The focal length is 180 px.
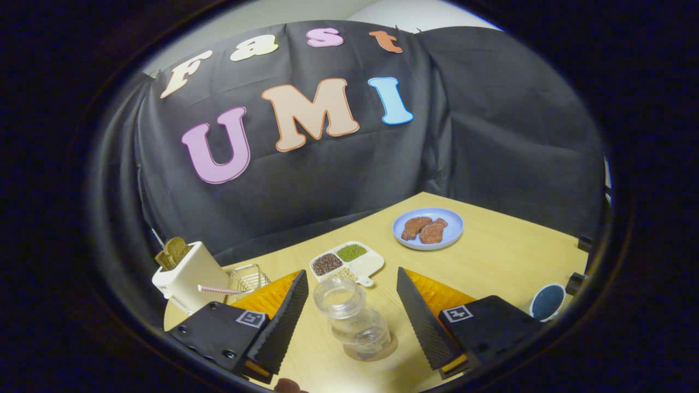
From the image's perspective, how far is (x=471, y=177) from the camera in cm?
86.3

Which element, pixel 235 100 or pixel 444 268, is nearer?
pixel 444 268

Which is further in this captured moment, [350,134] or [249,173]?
[350,134]

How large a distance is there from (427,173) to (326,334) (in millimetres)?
891

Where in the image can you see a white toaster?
(188, 275)

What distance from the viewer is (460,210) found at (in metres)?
0.536

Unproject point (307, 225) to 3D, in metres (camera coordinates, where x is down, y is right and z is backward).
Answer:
(0.097, -0.185, -0.675)

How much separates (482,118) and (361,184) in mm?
784

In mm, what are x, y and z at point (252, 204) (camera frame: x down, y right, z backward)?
(4, -369, -568)

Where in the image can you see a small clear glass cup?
[360, 327]

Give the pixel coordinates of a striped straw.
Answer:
[221, 290]

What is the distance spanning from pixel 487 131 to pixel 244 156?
1.116m

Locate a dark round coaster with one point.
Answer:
(548, 301)

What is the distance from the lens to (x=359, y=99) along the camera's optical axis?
62.4 centimetres

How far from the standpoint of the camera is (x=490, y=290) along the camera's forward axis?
0.224 meters

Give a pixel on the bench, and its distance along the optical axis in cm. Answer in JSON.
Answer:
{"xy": [491, 256], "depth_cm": 30.7}

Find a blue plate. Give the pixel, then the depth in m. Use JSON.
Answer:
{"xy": [427, 228], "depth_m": 0.448}

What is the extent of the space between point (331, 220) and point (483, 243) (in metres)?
0.548

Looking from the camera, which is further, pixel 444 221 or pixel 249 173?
pixel 249 173

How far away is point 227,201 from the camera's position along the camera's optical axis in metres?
0.524

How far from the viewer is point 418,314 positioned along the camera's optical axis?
0.084 meters

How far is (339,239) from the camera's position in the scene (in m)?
0.487

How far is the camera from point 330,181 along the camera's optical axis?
0.667 m
